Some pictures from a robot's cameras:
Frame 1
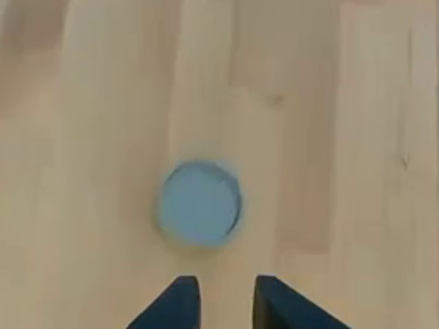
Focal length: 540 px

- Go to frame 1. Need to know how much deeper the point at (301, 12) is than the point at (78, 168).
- 81 millimetres.
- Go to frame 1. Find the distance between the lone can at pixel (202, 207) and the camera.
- 399 millimetres.
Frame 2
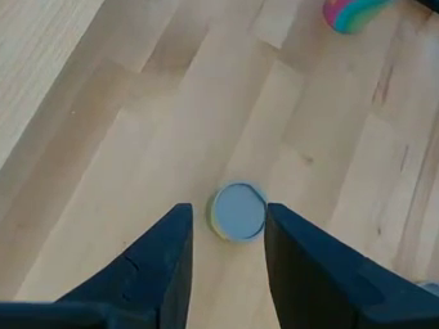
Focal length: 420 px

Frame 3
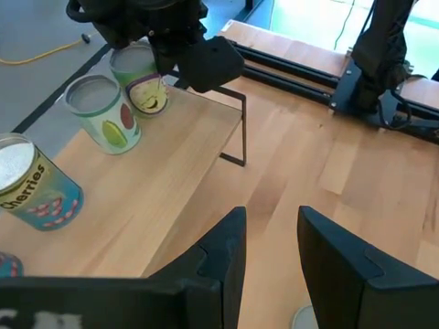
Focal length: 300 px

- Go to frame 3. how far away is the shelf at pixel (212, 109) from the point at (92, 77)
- 162 millimetres.
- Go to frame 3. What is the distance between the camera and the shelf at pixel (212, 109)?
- 442 millimetres.
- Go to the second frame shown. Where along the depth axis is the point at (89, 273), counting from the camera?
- 429 millimetres.
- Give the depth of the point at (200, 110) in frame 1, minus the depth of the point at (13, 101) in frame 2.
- 148 millimetres.
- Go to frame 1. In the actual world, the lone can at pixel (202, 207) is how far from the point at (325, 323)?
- 318 millimetres.
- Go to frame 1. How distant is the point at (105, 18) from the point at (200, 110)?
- 111 millimetres.
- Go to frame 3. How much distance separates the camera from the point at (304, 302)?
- 425 millimetres.
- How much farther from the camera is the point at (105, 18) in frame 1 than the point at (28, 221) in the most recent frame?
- 117 millimetres.
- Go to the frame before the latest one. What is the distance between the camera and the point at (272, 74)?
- 538 millimetres.
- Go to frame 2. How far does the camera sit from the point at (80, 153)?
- 450 millimetres.
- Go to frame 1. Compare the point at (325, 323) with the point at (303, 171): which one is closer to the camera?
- The point at (325, 323).
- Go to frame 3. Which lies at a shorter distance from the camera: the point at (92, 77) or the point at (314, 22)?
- The point at (92, 77).
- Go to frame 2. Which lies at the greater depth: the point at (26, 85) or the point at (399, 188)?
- The point at (399, 188).
